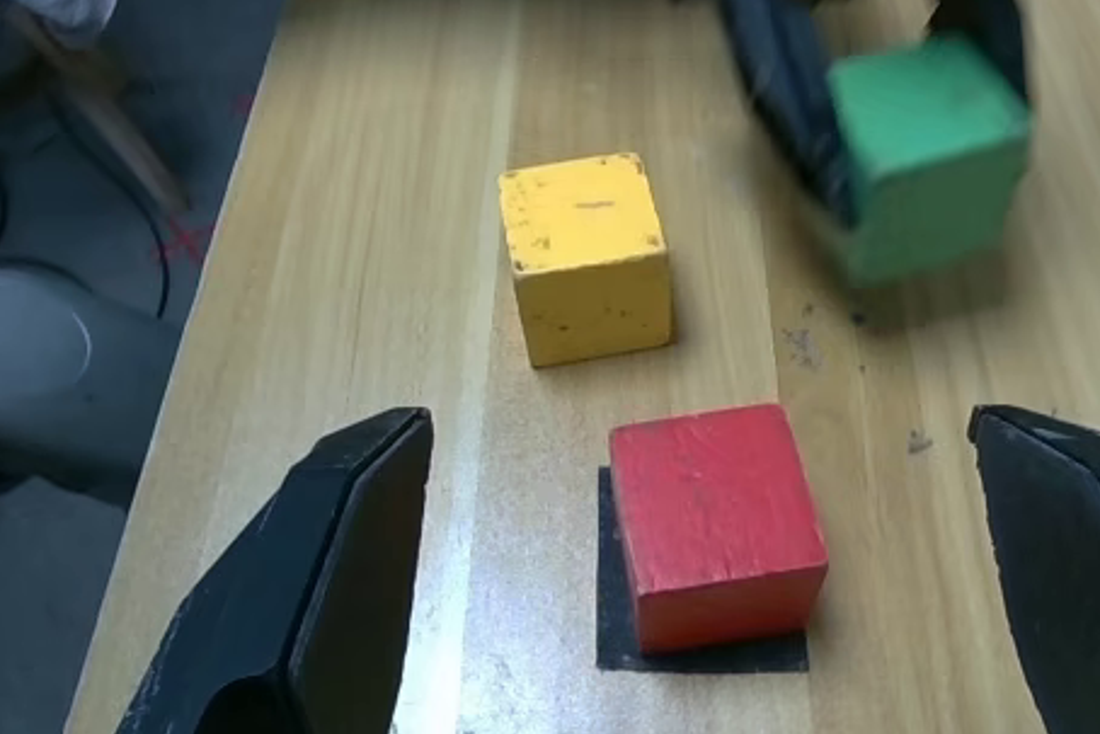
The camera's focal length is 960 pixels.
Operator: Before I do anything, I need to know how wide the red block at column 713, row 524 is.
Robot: About 1.6 in across.
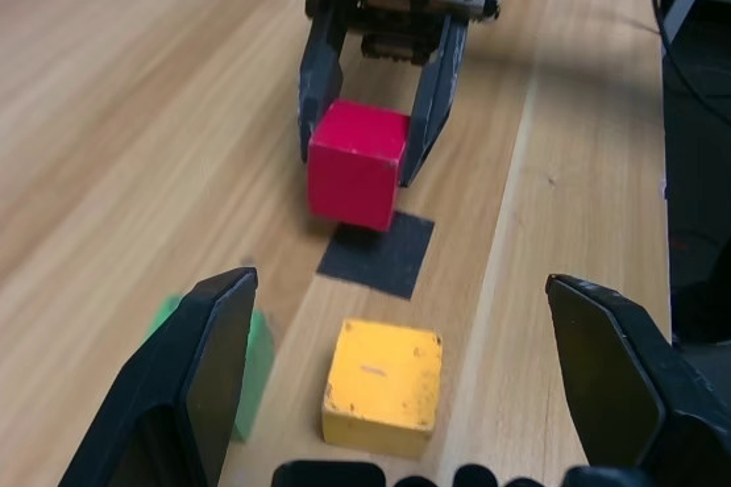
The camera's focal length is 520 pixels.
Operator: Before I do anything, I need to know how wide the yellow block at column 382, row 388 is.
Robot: About 1.6 in across.
